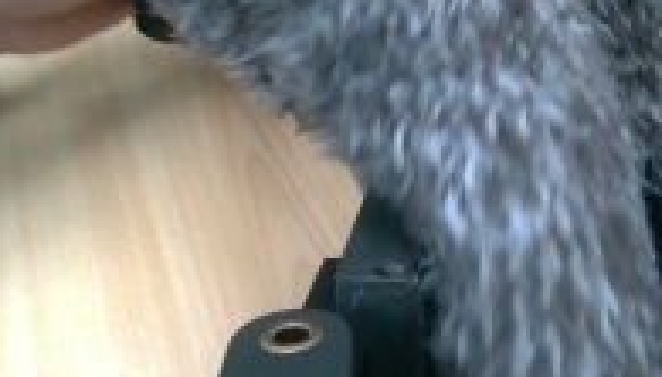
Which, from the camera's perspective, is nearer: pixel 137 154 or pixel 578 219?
pixel 578 219

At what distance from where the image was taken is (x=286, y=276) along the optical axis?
0.904ft

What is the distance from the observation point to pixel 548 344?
0.229ft

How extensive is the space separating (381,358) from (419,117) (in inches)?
0.99

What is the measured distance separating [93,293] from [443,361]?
25.1 centimetres

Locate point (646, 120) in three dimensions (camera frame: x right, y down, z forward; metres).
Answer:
(0.047, -0.010, 0.104)

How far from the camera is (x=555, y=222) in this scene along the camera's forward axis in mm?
72

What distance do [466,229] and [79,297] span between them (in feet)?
0.85

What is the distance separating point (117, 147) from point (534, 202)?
0.29 meters

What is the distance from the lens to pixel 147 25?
30.5cm

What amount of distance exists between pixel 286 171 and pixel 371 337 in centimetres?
23.0

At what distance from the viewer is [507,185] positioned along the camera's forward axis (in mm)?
74

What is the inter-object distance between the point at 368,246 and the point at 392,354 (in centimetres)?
1.2

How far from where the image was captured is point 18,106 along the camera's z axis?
387mm

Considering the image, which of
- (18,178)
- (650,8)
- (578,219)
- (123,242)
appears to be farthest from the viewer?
(18,178)

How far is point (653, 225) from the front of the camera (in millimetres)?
86

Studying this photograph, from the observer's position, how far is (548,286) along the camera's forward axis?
71 mm

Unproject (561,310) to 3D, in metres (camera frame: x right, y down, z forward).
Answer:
(0.023, 0.012, 0.070)

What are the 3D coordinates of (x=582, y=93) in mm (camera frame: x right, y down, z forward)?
(27, -10, 76)

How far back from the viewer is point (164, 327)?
283 millimetres

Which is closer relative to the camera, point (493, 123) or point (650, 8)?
point (493, 123)

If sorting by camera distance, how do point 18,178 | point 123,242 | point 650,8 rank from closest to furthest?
point 650,8
point 123,242
point 18,178

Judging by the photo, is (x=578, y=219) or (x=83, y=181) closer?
(x=578, y=219)
